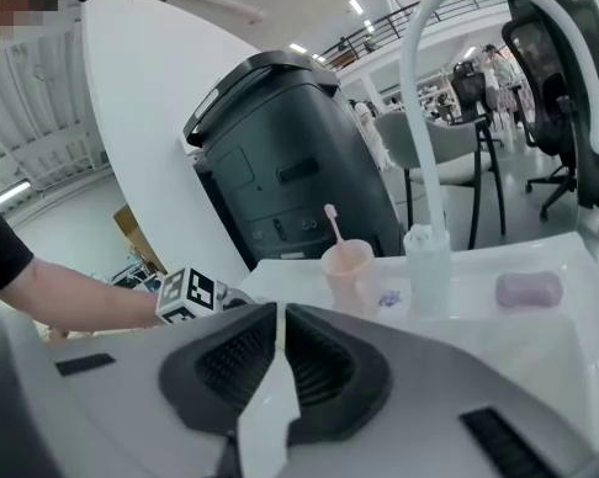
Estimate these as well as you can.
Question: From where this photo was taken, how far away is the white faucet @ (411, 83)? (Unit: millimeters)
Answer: About 117 millimeters

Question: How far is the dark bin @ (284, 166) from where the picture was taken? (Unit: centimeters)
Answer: About 49.1 centimeters

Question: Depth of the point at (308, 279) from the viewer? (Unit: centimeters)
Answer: About 42.0 centimeters

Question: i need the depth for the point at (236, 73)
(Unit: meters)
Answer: About 0.333 meters

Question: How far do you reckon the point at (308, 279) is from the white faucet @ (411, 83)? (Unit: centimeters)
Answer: About 38.5 centimeters

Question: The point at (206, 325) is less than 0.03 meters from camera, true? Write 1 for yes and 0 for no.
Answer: 0

